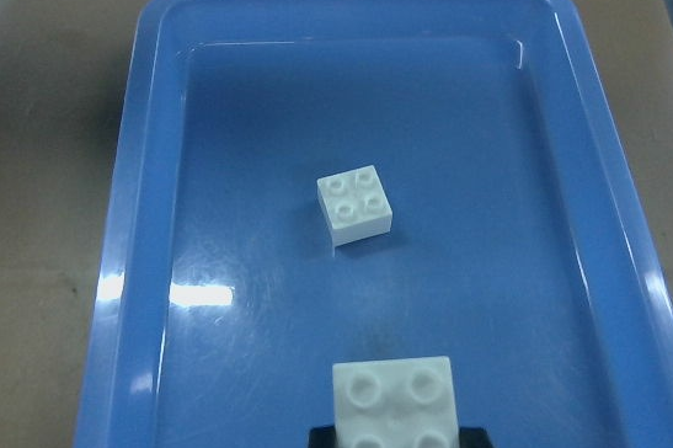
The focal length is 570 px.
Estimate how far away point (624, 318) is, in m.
0.28
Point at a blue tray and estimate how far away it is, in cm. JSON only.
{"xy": [516, 268], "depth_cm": 30.1}
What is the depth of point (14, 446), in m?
0.26
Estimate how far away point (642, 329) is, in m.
0.26
